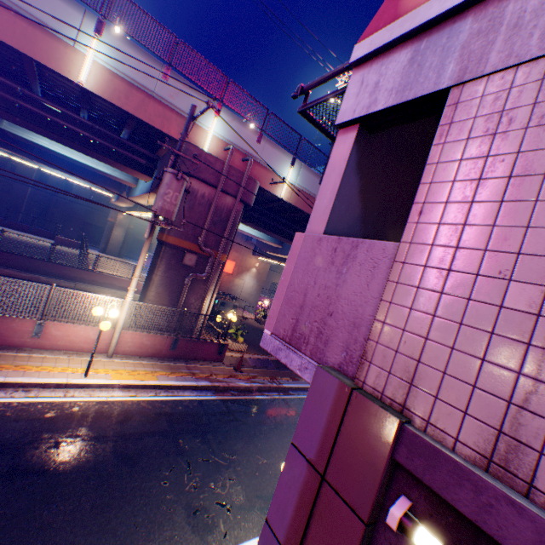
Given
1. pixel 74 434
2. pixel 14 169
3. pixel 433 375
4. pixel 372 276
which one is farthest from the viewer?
pixel 14 169

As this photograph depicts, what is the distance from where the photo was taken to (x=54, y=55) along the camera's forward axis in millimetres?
9648

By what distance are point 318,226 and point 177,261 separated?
442 inches

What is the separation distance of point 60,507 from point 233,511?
3264mm

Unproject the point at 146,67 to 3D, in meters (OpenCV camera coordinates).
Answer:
(-5.17, -8.43, 11.21)

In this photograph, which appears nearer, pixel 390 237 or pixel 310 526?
pixel 310 526

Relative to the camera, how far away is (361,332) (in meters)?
1.95

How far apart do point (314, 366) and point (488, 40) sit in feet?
8.21

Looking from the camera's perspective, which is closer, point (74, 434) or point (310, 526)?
point (310, 526)

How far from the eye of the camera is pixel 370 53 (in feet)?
8.08

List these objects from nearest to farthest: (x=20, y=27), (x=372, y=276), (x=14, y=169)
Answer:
1. (x=372, y=276)
2. (x=20, y=27)
3. (x=14, y=169)

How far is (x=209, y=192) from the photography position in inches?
508

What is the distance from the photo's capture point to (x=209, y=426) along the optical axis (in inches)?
336

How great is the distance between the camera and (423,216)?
1.77 metres

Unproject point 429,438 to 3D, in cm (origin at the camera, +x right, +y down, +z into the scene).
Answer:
(81, 85, 140)

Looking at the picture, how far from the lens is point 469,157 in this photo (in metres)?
1.65

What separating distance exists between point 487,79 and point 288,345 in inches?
92.8

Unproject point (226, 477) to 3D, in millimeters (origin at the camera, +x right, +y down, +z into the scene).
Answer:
(-1129, 5076, 6754)

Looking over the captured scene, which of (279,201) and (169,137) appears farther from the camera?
(279,201)

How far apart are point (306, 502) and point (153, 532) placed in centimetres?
513

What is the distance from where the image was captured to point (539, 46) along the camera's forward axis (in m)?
1.50

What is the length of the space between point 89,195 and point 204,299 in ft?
141

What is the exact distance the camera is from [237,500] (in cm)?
620
